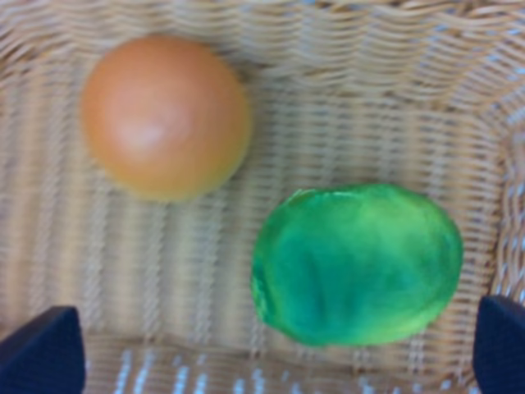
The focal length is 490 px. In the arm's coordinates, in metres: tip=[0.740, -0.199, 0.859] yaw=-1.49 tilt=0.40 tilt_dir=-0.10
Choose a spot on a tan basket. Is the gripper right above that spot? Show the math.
Tan basket: pixel (402, 92)
Spot straight below the gripper: (254, 269)
Error right in the image ≈ 0.067 m
Error up in the image ≈ 0.079 m
Image right, in the arm's axes = (cos(yaw), sin(yaw)) = (cos(-1.49), sin(-1.49)) = (0.081, -0.997)
Image up, in the arm's axes = (-sin(yaw), cos(yaw)) = (0.997, 0.081)
Move = error right × image right + error up × image up = 0.067 × (0.081, -0.997) + 0.079 × (0.997, 0.081) = (0.084, -0.060) m
Goal = tip + move = (0.740, -0.199) + (0.084, -0.060) = (0.824, -0.259) m
Distance to move = √(0.084² + (-0.060)²) = 0.103 m
Lined up (within 0.02 m)? 0.103 ≥ 0.02, so no
